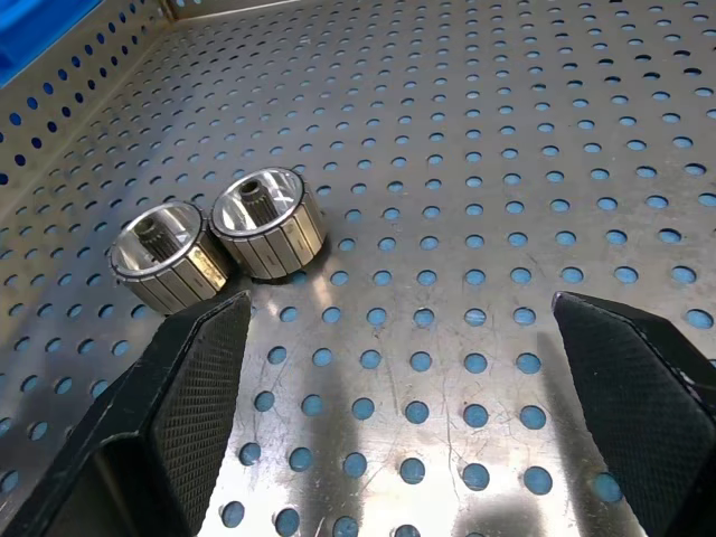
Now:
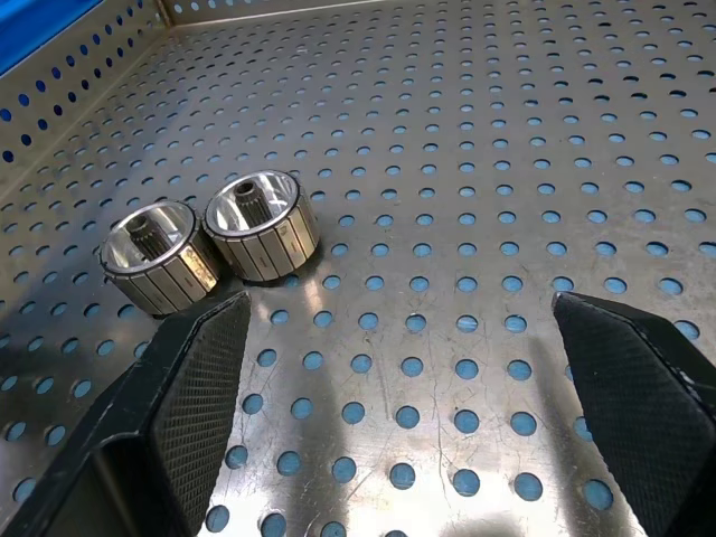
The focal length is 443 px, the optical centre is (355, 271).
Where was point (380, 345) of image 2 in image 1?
[389, 340]
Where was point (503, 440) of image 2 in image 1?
[513, 434]
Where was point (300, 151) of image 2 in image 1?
[305, 145]
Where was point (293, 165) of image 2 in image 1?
[299, 159]
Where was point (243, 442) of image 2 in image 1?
[256, 439]
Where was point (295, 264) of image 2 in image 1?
[303, 261]
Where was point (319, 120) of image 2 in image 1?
[323, 112]
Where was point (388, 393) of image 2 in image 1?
[397, 388]
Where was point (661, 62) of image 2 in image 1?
[675, 38]
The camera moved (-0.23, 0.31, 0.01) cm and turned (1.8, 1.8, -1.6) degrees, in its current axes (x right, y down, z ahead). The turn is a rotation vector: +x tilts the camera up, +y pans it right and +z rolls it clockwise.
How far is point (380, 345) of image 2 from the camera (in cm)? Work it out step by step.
Same point in image 1: (389, 340)
Lens distortion: small
Without the rotation = (389, 340) rotated by (-1.8, -1.8, 1.6) degrees = (373, 355)
Parallax in y = 355 - 345 = 10 px
Pixels from centre = 355 - 271 = 84 px
Depth = (focal length * move down - pixels from centre * move ahead) / parallax = (443 * 0.31 - 84 * 0.01) / 10 = (137.33 - 0.84) / 10 = 136.49 / 10 = 13.6 cm
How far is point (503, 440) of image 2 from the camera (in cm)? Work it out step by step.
Same point in image 1: (513, 434)
Lens distortion: small
Without the rotation = (513, 434) rotated by (-1.8, -1.8, 1.6) degrees = (495, 452)
Parallax in y = 452 - 440 = 12 px
Pixels from centre = 452 - 271 = 181 px
Depth = (focal length * move down - pixels from centre * move ahead) / parallax = (443 * 0.31 - 181 * 0.01) / 12 = (137.33 - 1.81) / 12 = 135.52 / 12 = 11.3 cm
